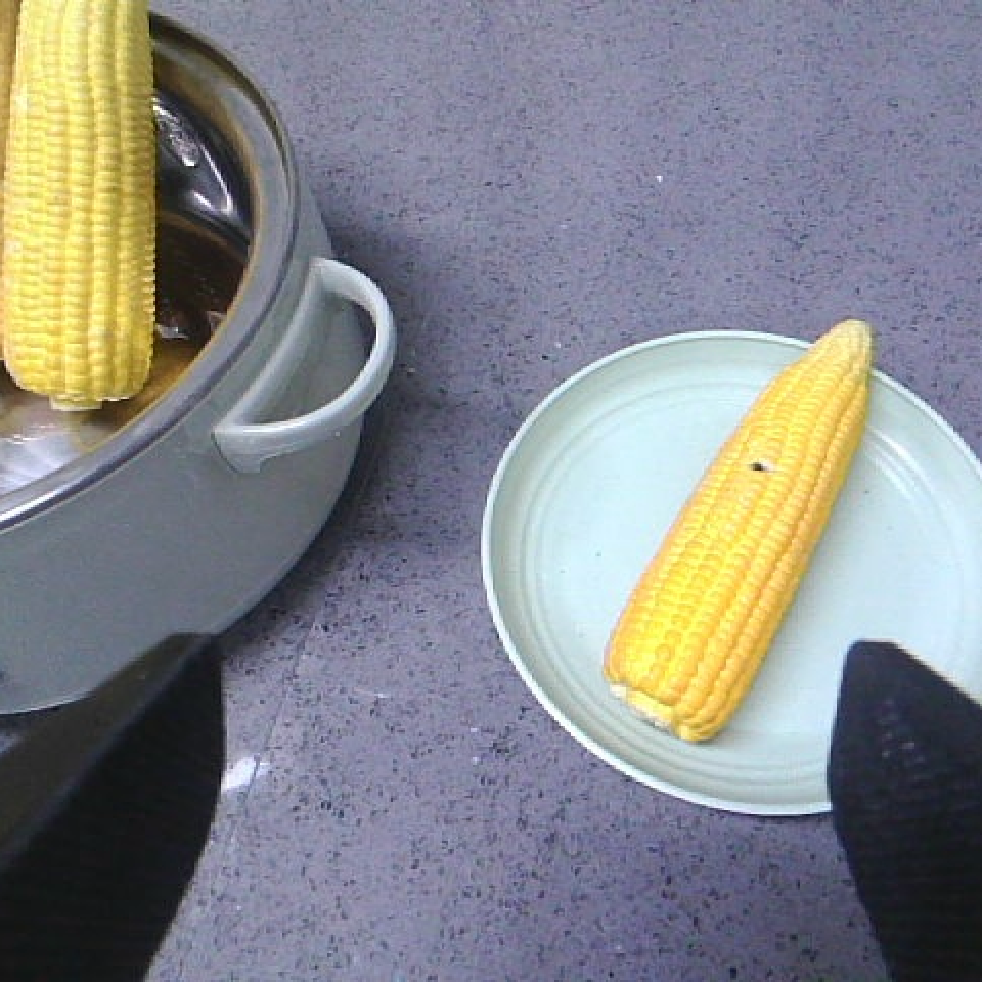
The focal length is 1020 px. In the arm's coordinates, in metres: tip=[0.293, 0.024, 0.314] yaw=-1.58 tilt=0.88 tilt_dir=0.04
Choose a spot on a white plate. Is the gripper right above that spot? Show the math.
White plate: at (917, 557)
Spot straight below the gripper: (568, 919)
Offset right in the image: about 0.135 m
Offset up in the image: about 0.128 m
Image right, in the arm's axes = (cos(yaw), sin(yaw)) = (cos(-1.58), sin(-1.58)) = (-0.009, -1.000)
Image up, in the arm's axes = (-sin(yaw), cos(yaw)) = (1.000, -0.009)
Move = offset right * image right + offset up * image up = 0.135 * (-0.009, -1.000) + 0.128 * (1.000, -0.009) = (0.127, -0.136) m
New position = tip + move = (0.293, 0.024) + (0.127, -0.136) = (0.420, -0.112) m
Length of the move = sqrt(0.127^2 + (-0.136)^2) = 0.186 m
Lined up (within 0.02 m)? 0.186 >= 0.02, so no
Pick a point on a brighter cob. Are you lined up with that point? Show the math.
Brighter cob: at (704, 612)
Spot straight below the gripper: (568, 919)
Offset right in the image: about 0.046 m
Offset up in the image: about 0.088 m
Image right, in the arm's axes = (cos(yaw), sin(yaw)) = (cos(-1.58), sin(-1.58)) = (-0.009, -1.000)
Image up, in the arm's axes = (-sin(yaw), cos(yaw)) = (1.000, -0.009)
Move = offset right * image right + offset up * image up = 0.046 * (-0.009, -1.000) + 0.088 * (1.000, -0.009) = (0.088, -0.047) m
New position = tip + move = (0.293, 0.024) + (0.088, -0.047) = (0.381, -0.023) m
Length of the move = sqrt(0.088^2 + (-0.047)^2) = 0.100 m
Lined up (within 0.02 m)? 0.100 >= 0.02, so no
